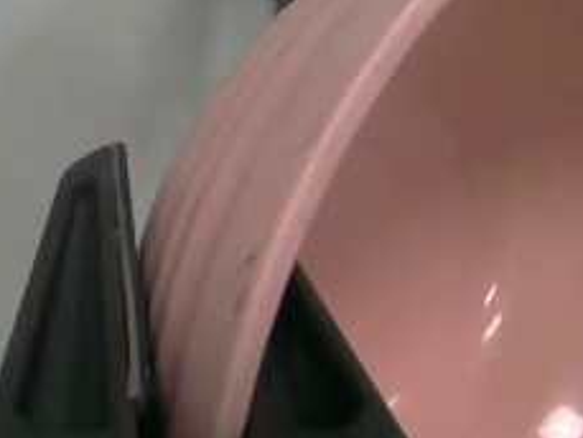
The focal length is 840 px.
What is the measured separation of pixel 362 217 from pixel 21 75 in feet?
0.227

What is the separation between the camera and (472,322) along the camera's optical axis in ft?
0.592

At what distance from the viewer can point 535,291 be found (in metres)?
0.181

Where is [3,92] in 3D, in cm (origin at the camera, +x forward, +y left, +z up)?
(14.9, 5.4, 2.4)

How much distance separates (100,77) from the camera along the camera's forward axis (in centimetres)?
17.0

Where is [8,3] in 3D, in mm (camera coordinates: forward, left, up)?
(137, 49, 38)

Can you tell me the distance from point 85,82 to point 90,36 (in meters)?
0.011

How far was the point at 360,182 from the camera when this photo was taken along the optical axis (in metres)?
0.154

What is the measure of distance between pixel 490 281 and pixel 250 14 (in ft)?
0.272

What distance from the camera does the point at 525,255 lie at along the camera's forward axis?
17.9 centimetres

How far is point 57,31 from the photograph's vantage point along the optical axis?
15.1 centimetres

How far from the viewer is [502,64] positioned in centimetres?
15.1

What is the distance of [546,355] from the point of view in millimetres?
184

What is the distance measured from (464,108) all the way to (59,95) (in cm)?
7.7

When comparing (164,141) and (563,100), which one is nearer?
(563,100)

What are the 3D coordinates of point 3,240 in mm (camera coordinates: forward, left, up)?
(175, 64, -5)

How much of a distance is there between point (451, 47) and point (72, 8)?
68mm

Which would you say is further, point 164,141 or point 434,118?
point 164,141

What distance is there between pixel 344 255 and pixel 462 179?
0.027 meters

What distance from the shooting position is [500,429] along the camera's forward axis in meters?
0.182
